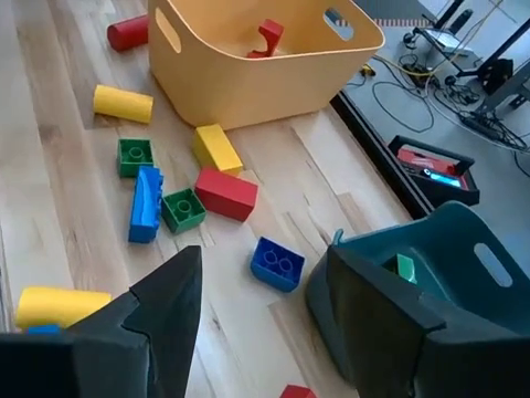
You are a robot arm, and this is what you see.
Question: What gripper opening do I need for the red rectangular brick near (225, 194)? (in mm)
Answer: 41 mm

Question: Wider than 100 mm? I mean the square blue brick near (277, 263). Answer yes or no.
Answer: No

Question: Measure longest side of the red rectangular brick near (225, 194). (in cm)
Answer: 6.0 cm

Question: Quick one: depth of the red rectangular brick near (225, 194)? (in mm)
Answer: 345 mm

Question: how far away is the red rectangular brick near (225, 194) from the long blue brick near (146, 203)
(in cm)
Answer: 7.8 cm

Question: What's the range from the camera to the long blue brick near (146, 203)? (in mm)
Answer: 308 mm

